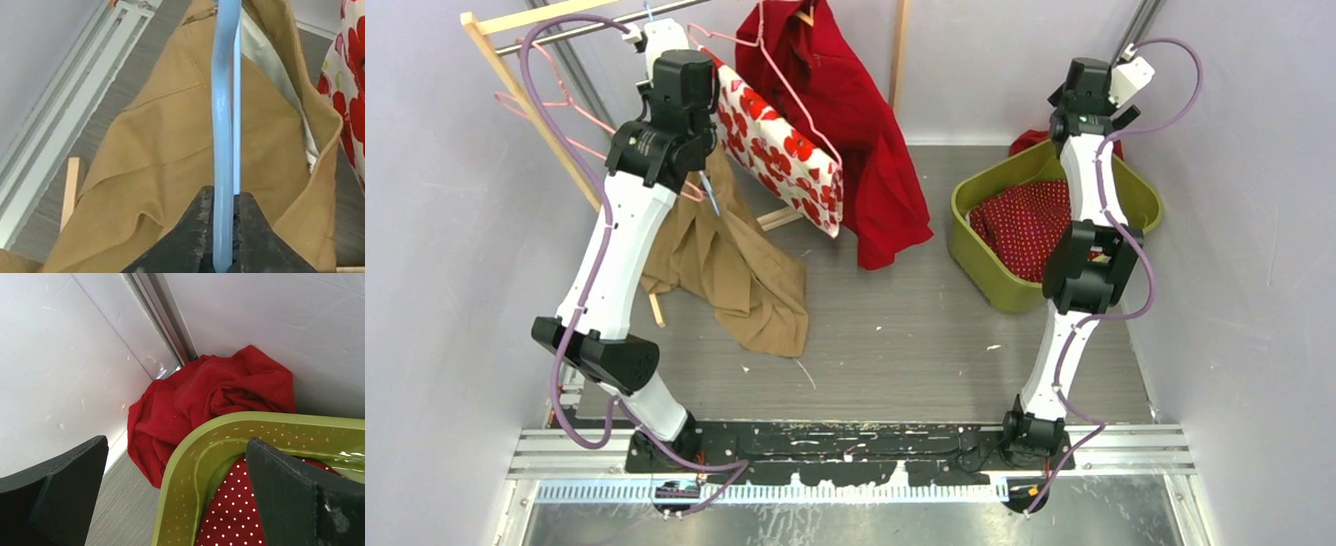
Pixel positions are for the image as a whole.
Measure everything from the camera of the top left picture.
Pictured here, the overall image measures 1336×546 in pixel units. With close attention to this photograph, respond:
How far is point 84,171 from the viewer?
23.30 inches

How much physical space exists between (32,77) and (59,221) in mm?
183

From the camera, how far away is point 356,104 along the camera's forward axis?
1.145 feet

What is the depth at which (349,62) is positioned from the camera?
0.345m

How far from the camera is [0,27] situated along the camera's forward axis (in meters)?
0.562

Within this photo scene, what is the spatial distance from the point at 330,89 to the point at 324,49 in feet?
0.726

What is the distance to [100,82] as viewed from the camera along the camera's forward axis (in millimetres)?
643

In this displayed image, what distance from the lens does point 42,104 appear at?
0.645 metres

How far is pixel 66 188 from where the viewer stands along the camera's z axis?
0.566 m

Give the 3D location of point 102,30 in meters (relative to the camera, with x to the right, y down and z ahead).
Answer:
(-0.101, -0.137, 0.676)

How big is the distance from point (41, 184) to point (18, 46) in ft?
0.524

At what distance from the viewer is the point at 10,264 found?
1.272 ft

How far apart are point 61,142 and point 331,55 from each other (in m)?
0.351

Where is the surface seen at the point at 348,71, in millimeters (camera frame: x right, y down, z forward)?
(118, -47, 351)
